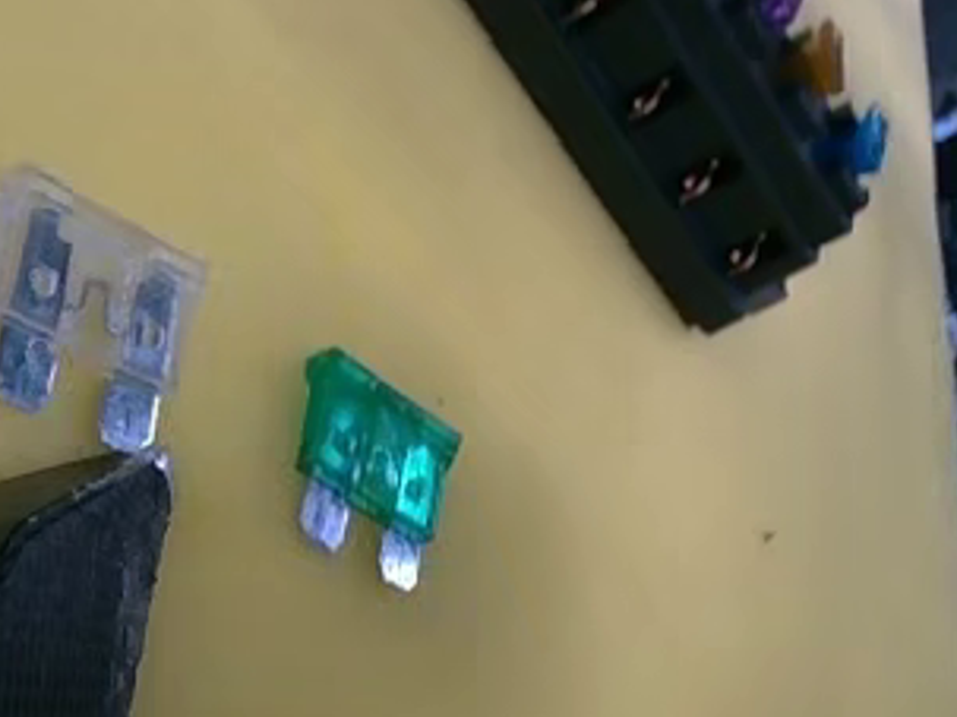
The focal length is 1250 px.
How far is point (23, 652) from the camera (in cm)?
7.0
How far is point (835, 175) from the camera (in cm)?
19.1
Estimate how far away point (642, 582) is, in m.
0.16
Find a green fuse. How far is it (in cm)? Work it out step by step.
Pixel: (374, 459)
Edge pixels: (340, 551), (388, 384)
Span in the image = sqrt((388 - 340)^2 + (551 - 384)^2) = 174 px
Real span ≈ 1.8 cm
Distance from the camera = focal length * real span / span in the image = 1250 * 1.8 / 174 = 12.9 cm
